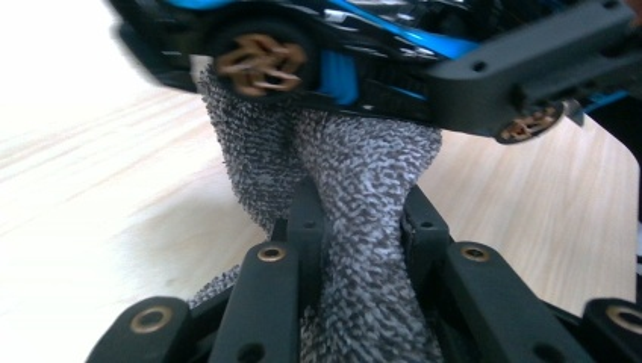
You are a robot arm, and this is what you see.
The z-distance from the camera to point (243, 164) is 0.10 metres.
Point (279, 260) has a depth from the camera of 0.07 metres.
Point (574, 185) sits 0.29 metres from the camera.
Point (77, 254) has a depth from the camera of 0.13 metres.
